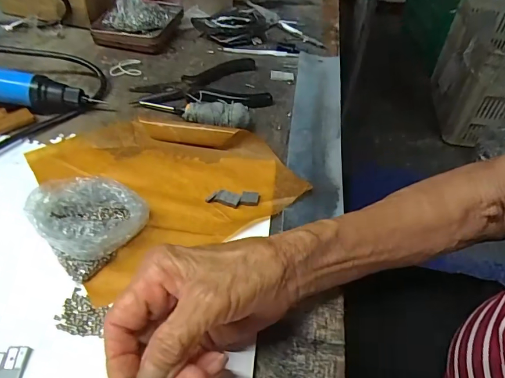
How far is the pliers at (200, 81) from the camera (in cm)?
46.4
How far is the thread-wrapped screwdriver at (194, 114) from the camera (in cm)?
41.6
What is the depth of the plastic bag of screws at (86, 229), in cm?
30.9
